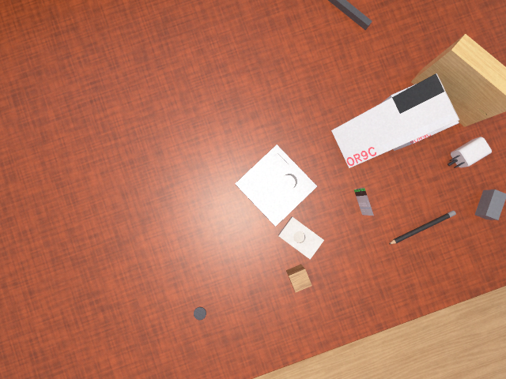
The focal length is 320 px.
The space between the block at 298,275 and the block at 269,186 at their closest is 7.3 cm.
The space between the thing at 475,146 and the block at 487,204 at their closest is 5.0 cm.
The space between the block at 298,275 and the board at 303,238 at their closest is 1.5 cm.
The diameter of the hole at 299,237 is 1.9 cm.
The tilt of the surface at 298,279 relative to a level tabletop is 0 deg.
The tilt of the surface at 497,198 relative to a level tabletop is 0 deg.
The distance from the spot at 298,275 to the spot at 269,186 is 13.8 cm.
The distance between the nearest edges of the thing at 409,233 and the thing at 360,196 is 5.5 cm.
